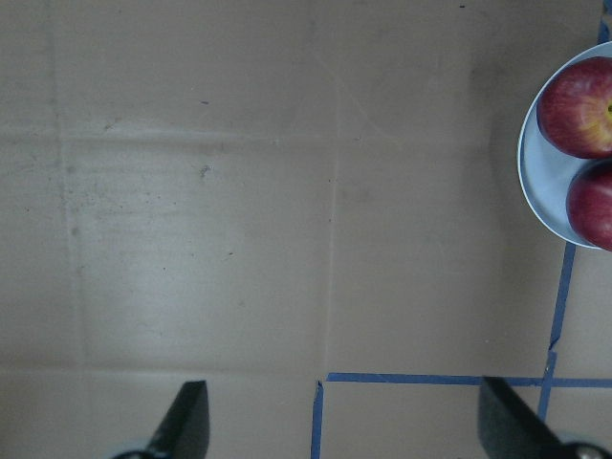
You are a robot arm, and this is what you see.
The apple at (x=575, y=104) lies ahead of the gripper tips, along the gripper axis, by 19.2 centimetres.
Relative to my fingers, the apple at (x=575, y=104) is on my right.
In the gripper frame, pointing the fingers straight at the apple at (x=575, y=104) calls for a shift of 19.0 centimetres to the right and 13.2 centimetres up.
